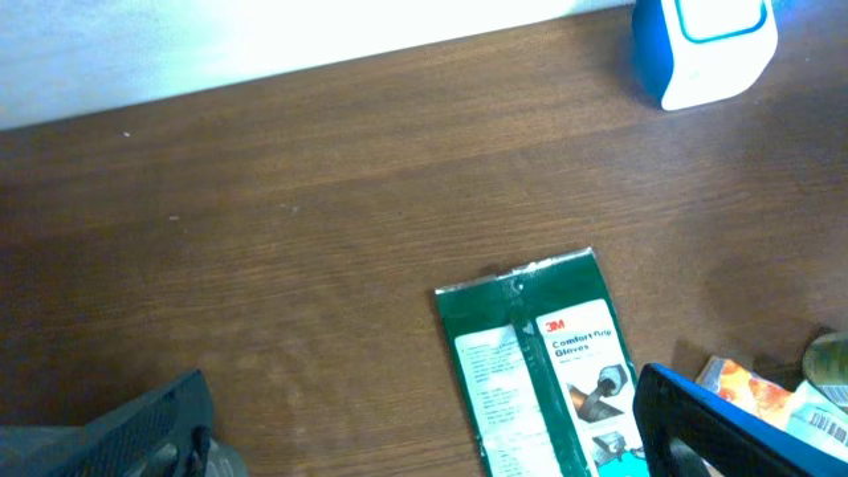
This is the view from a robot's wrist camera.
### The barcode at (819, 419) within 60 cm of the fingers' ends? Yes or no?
yes

